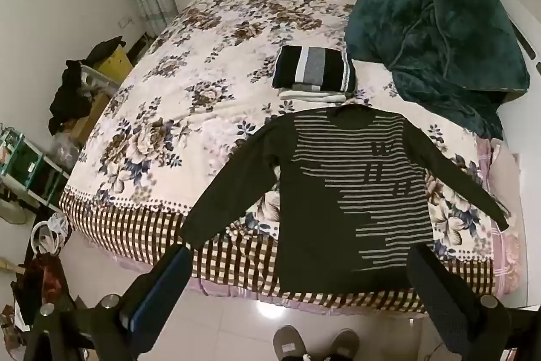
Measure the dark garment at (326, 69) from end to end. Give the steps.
Physical span ≈ 29.4 cm
Endpoints: (275, 66), (355, 72)
Apparent span = √((355 - 275)² + (72 - 66)²) = 80 px
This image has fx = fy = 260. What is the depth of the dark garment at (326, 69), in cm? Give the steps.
Depth = focal length × physical span / apparent span = 260 × 29.4 / 80 = 95.5 cm
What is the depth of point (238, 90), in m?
0.961
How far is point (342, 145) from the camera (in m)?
0.840
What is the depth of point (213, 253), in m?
0.674
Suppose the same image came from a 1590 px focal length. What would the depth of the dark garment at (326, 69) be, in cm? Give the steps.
Depth = focal length × physical span / apparent span = 1590 × 29.4 / 80 = 584.3 cm
